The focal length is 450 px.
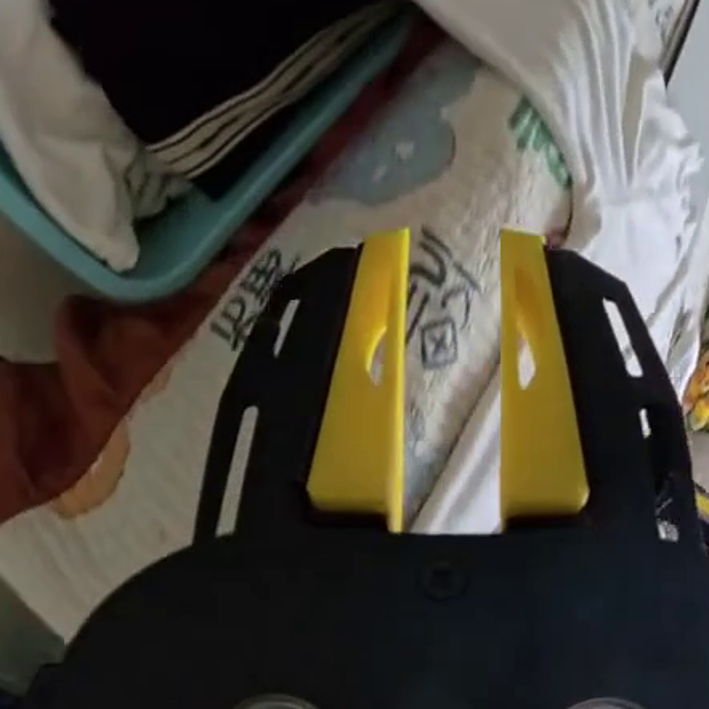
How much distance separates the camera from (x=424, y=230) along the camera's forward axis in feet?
0.884

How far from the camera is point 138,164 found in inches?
15.05

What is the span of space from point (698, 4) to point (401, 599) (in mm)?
959

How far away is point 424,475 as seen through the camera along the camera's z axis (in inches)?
12.21

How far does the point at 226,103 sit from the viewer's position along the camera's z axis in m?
0.350

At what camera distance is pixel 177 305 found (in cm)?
39.3

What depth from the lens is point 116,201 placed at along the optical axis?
1.136 feet

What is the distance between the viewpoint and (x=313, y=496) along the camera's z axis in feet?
0.239

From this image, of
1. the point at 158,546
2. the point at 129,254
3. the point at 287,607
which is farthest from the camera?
the point at 129,254

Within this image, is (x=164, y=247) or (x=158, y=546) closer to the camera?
(x=158, y=546)

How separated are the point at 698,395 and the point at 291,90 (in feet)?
5.780

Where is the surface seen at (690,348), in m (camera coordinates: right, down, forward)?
(0.747, 0.031, 0.843)

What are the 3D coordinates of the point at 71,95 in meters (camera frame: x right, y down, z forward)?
(-0.244, -0.185, 0.294)

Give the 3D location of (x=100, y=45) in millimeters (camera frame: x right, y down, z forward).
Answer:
(-214, -215, 271)

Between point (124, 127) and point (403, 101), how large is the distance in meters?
0.245

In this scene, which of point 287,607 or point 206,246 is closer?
point 287,607

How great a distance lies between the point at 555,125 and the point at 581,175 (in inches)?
2.09

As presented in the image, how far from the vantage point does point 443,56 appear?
31.0 cm

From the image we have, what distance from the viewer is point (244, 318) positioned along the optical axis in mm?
286

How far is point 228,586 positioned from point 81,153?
37.4 centimetres

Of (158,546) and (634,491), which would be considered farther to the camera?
(158,546)

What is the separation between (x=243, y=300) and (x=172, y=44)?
214 mm

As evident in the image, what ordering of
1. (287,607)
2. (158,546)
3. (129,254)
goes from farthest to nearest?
(129,254)
(158,546)
(287,607)
